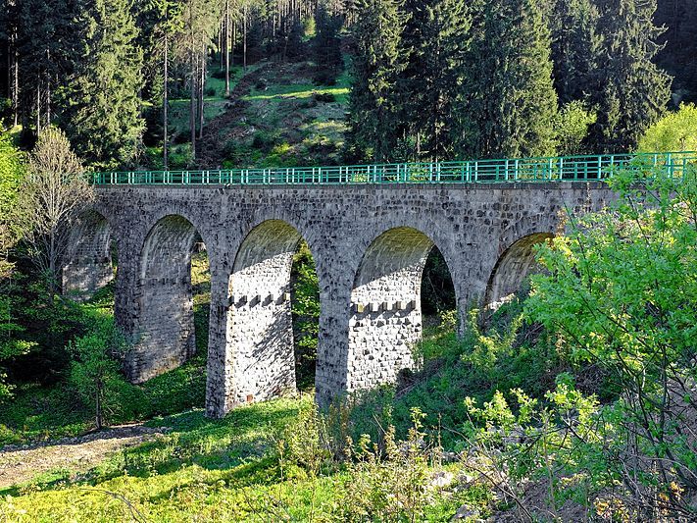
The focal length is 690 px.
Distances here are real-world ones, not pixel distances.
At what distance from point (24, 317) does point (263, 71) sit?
44.7m

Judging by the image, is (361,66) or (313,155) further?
(313,155)

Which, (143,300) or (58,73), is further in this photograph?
(58,73)

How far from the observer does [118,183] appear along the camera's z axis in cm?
3444

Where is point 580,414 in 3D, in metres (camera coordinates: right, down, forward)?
(2.27, 1.49, 6.73)

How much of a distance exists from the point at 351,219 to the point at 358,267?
1.38 meters

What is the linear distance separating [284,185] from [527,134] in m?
12.6

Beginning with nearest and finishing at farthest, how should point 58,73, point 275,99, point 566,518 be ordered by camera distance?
1. point 566,518
2. point 58,73
3. point 275,99

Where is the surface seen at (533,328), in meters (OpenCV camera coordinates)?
(3.83, 1.38, 14.25)

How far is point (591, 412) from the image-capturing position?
25.4 ft

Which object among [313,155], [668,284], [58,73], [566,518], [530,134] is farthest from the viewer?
[313,155]

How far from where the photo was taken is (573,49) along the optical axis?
43.2 m

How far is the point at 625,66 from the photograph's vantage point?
116 feet

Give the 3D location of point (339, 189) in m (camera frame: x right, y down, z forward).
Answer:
(-0.25, -2.07, 20.08)

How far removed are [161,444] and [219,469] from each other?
7.29m

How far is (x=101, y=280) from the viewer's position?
37.7 meters

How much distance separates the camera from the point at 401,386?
17.8m

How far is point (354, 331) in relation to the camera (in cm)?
2002

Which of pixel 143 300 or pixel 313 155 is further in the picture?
pixel 313 155

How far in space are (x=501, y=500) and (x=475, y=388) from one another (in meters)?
5.14

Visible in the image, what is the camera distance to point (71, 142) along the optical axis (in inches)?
1484

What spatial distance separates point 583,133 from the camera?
3546cm

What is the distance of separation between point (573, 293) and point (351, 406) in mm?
10707
